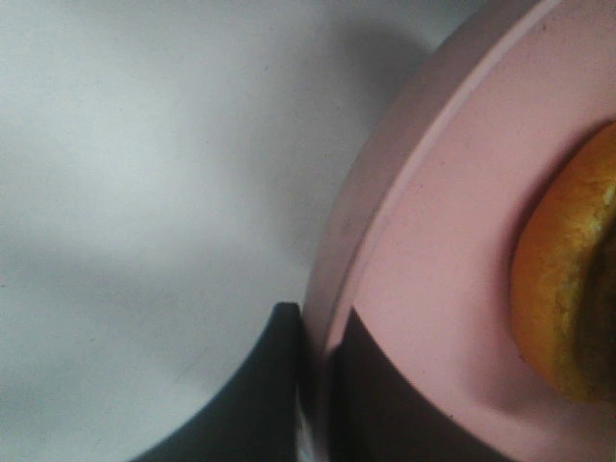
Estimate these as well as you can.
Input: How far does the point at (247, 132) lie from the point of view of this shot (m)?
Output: about 0.200 m
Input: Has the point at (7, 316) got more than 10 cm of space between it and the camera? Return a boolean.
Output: true
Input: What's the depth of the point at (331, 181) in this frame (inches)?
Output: about 9.3 in
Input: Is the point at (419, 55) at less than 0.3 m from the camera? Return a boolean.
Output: true
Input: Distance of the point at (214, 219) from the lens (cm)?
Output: about 20.5 cm
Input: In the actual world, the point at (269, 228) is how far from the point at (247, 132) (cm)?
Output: about 4.8 cm
